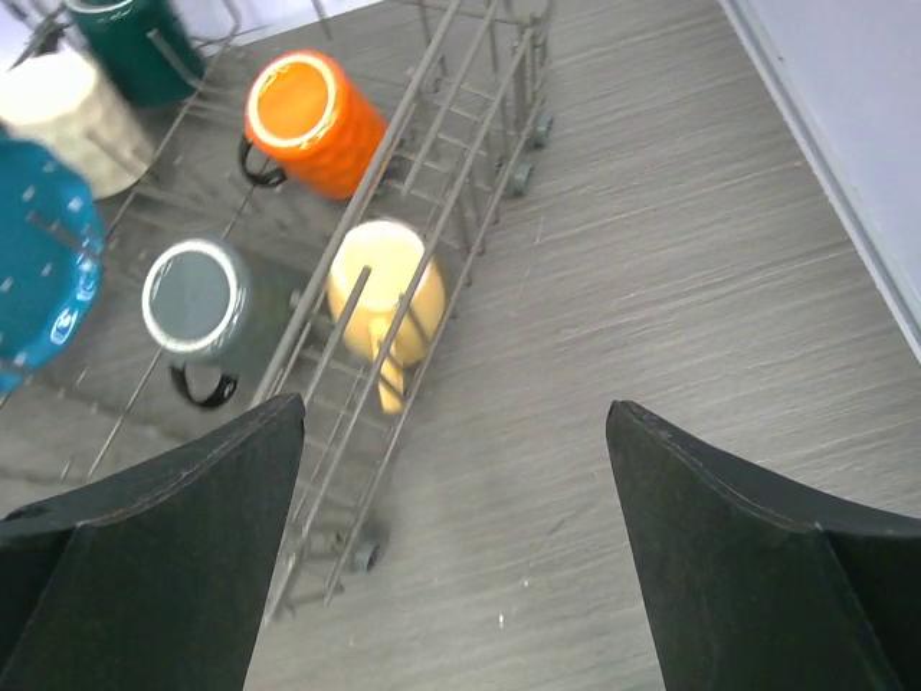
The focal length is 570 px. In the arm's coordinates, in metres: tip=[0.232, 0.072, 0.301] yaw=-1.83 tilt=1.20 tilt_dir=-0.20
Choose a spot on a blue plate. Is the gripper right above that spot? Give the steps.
Blue plate: pixel (49, 281)
Spot straight below the gripper: (511, 490)
Error right in the image ~ -0.357 m
Error up in the image ~ 0.154 m
Image right, in the arm's axes = (cos(yaw), sin(yaw)) = (cos(-1.83), sin(-1.83)) = (-0.256, -0.967)
Image up, in the arm's axes = (-sin(yaw), cos(yaw)) = (0.967, -0.256)
Move = error right * image right + error up * image up = -0.357 * (-0.256, -0.967) + 0.154 * (0.967, -0.256) = (0.240, 0.306) m
Goal = tip + move = (0.232, 0.072) + (0.240, 0.306) = (0.472, 0.378) m
Distance to move = sqrt(0.240**2 + 0.306**2) = 0.389 m
Lined up (within 0.02 m)? 0.389 >= 0.02, so no
